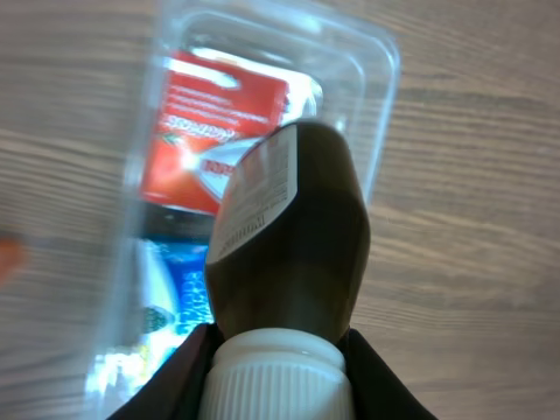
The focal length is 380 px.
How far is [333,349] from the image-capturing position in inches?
3.05

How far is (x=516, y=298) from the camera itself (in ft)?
1.259

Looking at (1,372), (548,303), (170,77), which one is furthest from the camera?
(548,303)

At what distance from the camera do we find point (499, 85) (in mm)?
338

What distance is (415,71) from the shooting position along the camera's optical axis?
32.0 cm

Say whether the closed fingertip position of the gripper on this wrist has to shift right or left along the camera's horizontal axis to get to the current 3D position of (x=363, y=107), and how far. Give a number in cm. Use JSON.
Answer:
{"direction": "right", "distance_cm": 7.1}

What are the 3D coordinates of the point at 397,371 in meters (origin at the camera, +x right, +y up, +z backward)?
(0.114, -0.158, -0.368)

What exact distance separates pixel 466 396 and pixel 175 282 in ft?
1.073

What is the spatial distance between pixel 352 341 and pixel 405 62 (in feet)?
0.958

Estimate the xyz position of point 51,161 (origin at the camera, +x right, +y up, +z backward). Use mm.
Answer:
(-167, 35, -273)

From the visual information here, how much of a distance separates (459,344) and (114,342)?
32.3cm

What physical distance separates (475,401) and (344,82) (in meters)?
0.353

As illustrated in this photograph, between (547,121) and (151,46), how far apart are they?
1.171ft

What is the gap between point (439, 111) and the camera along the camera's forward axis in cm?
33.0

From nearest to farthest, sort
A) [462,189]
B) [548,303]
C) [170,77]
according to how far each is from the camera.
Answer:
[170,77]
[462,189]
[548,303]

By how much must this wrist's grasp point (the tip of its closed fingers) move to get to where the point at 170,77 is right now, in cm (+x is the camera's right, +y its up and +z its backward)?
(-6.0, 10.9, -11.9)

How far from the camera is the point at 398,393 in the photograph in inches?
2.44

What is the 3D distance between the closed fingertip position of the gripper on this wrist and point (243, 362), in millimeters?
24

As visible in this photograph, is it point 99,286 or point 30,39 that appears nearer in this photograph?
point 30,39

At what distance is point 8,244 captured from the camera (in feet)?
0.906

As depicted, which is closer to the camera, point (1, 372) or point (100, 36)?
point (100, 36)

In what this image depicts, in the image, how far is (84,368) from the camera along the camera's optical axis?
0.997ft

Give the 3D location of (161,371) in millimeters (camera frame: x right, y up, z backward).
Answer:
(-21, -29, -68)

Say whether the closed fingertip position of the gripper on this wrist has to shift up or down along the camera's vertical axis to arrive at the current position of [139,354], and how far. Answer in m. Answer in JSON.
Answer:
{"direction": "down", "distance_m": 0.082}

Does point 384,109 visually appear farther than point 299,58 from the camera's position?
Yes

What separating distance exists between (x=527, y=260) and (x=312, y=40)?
30.0 centimetres

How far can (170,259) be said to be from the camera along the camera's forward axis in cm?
26.8
